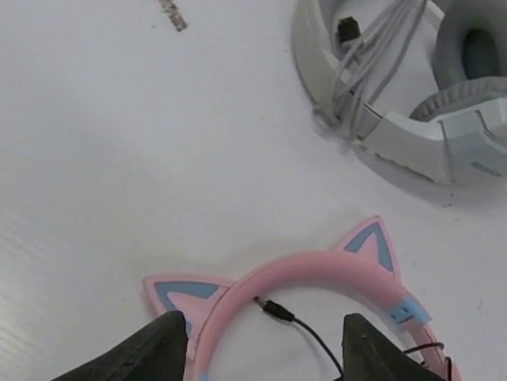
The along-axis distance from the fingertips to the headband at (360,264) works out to 13.4 cm.
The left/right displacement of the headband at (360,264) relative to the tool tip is 5.6 cm right.
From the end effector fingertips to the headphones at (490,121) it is 26.6 cm.
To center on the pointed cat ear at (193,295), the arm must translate left.
